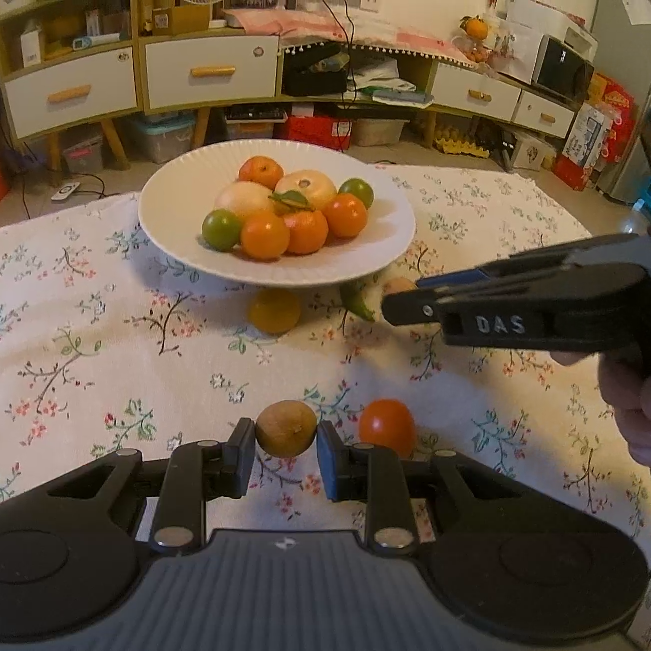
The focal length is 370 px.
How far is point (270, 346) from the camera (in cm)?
23.2
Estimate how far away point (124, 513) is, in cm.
7.4
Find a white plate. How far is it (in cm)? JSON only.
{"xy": [177, 197], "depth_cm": 27.3}
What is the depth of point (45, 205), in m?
0.85
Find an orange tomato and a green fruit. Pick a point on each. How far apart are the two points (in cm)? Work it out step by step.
Orange tomato: at (347, 216), depth ~ 25.7 cm
Green fruit: at (222, 227), depth ~ 23.6 cm
Offset across the image ~ 8.8 cm
Depth offset = 25.7 - 23.6 = 2.1 cm
Straight-line distance = sqrt(offset across the image**2 + depth offset**2) = sqrt(8.8**2 + 2.1**2) = 9.0 cm
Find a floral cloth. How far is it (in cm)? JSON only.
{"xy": [71, 344], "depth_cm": 21.4}
